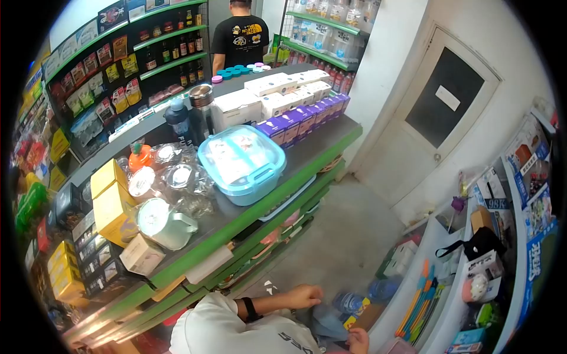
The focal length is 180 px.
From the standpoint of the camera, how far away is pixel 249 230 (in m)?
0.580

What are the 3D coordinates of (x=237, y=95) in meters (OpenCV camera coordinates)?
(-0.140, -0.225, 0.469)

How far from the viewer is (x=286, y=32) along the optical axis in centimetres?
122.5

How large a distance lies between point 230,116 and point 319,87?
1.143ft

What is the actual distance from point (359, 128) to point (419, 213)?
1.372 metres

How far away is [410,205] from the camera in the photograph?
1.460 meters

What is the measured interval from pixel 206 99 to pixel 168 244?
34.9 cm

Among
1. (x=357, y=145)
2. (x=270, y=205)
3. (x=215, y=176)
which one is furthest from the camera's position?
(x=357, y=145)

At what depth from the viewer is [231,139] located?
1.386ft

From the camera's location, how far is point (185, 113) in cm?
38.5

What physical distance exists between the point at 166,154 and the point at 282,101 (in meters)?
0.345

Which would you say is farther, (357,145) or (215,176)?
(357,145)

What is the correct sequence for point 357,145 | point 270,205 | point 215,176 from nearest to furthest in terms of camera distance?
point 215,176 → point 270,205 → point 357,145

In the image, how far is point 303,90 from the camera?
0.564 metres

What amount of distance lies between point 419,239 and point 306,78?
4.920 ft

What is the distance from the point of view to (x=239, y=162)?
378 mm

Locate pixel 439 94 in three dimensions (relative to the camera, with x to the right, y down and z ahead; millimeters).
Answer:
(1140, -601, 893)

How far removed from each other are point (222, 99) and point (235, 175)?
23.9 centimetres

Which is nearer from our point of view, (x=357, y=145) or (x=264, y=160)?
(x=264, y=160)

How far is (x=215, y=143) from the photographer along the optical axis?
1.350 feet

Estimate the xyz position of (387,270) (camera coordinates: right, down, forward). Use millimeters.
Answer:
(847, 810, 1209)

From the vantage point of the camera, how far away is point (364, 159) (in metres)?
1.706
